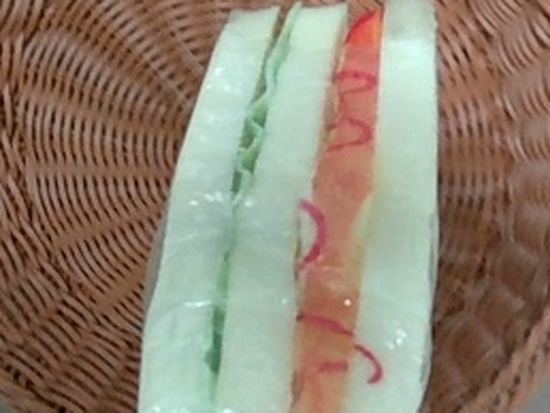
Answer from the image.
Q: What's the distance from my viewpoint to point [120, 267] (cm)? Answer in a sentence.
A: The z-distance from the camera to point [120, 267] is 38.4 centimeters.
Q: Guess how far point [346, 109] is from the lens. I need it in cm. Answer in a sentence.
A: The camera is separated from point [346, 109] by 17.3 centimeters.
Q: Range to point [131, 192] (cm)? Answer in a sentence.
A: The depth of point [131, 192] is 37.4 centimeters.
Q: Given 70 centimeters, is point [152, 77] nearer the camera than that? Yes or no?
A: Yes
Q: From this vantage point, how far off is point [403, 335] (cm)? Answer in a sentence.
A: In this image, the depth of point [403, 335] is roughly 14.3 centimeters.
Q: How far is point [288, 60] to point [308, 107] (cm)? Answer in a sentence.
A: In the real scene, point [288, 60] and point [308, 107] are separated by 1.5 centimeters, point to point.
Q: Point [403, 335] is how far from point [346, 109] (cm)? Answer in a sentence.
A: Taking depth into account, point [346, 109] and point [403, 335] are 5.3 centimeters apart.
